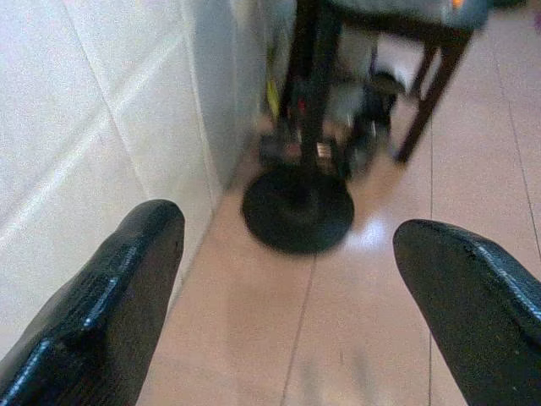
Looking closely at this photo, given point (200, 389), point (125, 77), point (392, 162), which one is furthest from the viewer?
point (392, 162)

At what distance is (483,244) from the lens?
7.2cm

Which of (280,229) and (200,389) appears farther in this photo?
(280,229)

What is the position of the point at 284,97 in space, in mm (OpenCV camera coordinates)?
(33, -299, 988)

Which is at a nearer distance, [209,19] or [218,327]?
[209,19]

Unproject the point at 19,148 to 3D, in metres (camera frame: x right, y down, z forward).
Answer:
(-0.198, -0.042, 0.269)

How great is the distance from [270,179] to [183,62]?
45.8 cm

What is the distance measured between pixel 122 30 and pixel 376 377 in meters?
0.733

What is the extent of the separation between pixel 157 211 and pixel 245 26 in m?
0.702

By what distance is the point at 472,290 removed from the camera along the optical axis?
2.75 inches

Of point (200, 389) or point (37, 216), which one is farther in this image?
point (200, 389)

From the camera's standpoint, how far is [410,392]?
68.7 centimetres

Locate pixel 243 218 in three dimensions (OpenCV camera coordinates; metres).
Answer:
(-0.073, 0.041, 0.869)

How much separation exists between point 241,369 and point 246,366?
0.011 meters

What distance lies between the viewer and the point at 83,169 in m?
0.345

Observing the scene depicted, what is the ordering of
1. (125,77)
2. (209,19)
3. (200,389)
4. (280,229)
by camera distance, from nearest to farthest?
1. (125,77)
2. (209,19)
3. (200,389)
4. (280,229)

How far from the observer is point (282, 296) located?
78.0 cm

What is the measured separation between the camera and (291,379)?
0.690m

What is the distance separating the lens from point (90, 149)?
34.7cm

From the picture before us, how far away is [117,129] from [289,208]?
1.769ft

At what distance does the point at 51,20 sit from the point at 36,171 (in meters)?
0.120

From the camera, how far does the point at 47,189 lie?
30.6 cm

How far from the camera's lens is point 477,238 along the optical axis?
7.4 cm
